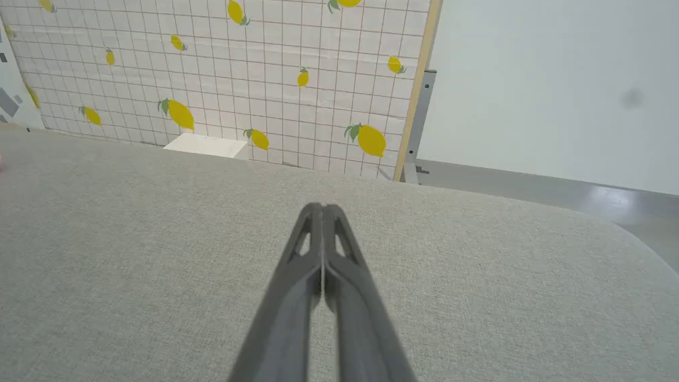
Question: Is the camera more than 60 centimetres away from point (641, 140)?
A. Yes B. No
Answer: A.

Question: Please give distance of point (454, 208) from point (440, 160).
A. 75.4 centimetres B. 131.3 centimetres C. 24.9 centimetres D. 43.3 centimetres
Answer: A.

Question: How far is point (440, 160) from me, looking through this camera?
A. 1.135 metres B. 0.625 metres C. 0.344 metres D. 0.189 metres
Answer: A.

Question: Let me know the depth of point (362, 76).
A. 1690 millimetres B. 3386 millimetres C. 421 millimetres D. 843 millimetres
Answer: D.

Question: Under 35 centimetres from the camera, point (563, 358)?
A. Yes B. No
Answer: A.

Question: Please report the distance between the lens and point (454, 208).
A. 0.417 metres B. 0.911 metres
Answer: A.

